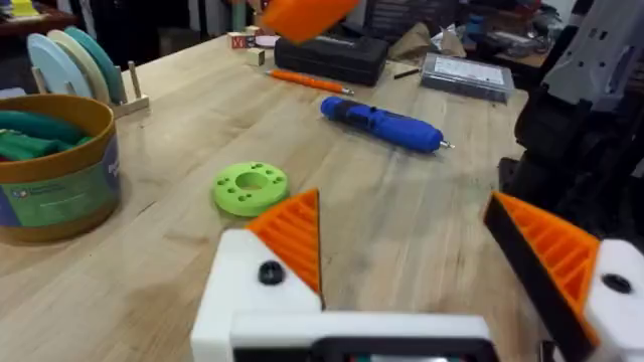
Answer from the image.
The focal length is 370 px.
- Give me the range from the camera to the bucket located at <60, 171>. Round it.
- About 31cm.
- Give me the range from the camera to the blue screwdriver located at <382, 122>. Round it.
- About 57cm.
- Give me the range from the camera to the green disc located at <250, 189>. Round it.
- About 44cm.
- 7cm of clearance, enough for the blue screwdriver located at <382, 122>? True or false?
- True.
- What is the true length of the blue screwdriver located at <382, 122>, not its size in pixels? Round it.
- About 22cm.
